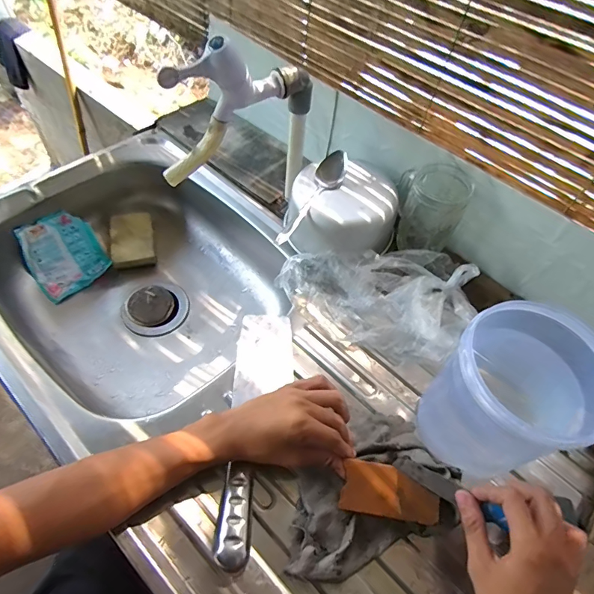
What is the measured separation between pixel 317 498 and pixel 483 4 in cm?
63.7

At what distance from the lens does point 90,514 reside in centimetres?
37.0

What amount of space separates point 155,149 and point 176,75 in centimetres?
35.7

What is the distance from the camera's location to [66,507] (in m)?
0.362

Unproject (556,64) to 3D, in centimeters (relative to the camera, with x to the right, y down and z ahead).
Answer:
(32.7, -29.2, 52.5)

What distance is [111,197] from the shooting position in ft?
2.385

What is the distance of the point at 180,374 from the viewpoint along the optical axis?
626mm

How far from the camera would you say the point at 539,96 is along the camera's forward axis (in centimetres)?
55.8

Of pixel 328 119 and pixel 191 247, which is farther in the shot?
pixel 191 247

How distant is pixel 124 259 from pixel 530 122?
0.667 meters

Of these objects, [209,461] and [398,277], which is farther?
[398,277]

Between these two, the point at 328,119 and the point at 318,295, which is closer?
the point at 318,295

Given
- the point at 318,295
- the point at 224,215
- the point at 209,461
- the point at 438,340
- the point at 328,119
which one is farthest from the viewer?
the point at 224,215

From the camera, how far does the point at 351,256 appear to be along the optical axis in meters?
0.579

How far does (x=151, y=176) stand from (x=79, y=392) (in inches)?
15.21

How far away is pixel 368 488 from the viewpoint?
41.7 centimetres

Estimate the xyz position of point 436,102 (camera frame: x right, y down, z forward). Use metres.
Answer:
(0.222, -0.309, 0.665)

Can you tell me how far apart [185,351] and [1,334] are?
0.238m

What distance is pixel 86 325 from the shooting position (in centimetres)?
66.2

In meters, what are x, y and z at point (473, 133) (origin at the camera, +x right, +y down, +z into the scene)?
(0.276, -0.255, 0.650)

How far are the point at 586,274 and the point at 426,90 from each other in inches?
14.54

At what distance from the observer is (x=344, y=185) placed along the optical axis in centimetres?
59.6

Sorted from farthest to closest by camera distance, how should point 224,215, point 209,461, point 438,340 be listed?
point 224,215 → point 438,340 → point 209,461
